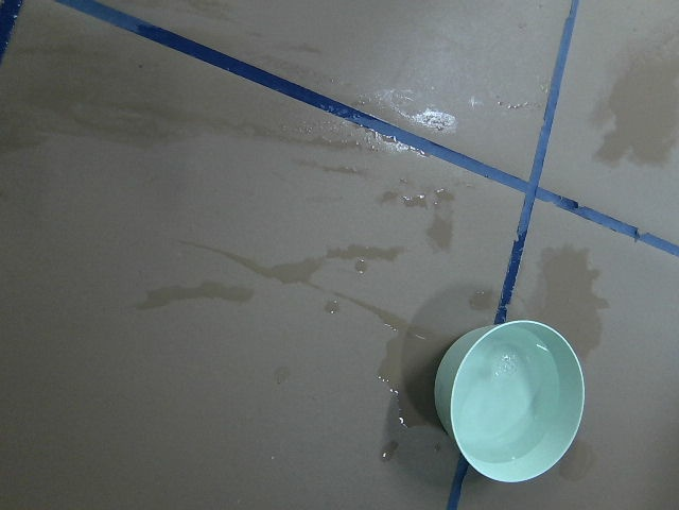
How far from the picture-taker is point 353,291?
0.369 meters

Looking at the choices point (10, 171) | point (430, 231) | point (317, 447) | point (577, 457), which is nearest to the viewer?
point (10, 171)

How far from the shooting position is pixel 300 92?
35.6cm

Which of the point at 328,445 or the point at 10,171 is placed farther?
the point at 328,445

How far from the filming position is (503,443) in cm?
39.7

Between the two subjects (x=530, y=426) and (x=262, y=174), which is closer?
(x=262, y=174)

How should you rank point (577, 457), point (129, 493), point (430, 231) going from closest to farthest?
point (129, 493) → point (430, 231) → point (577, 457)

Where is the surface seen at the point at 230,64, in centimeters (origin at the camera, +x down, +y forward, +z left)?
(-13.3, 34.0, 7.5)

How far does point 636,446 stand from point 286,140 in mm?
422

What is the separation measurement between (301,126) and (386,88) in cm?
7.6

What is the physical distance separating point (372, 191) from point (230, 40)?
0.145 meters

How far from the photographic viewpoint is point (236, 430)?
0.341 metres

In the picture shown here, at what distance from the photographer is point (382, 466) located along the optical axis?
37.6 centimetres

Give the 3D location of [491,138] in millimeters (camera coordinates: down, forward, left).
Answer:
(-99, 409, -126)

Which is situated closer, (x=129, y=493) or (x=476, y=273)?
(x=129, y=493)

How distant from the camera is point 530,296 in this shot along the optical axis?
0.421 m

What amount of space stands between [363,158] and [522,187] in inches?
5.74

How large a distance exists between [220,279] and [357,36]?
0.679ft

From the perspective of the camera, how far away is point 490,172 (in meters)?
0.409

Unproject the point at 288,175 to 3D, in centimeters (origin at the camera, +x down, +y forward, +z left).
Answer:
(-5.9, 35.3, 3.7)

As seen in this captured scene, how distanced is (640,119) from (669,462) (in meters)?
0.330

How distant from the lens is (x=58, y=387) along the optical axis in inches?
12.04

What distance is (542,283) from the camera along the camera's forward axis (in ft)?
1.396
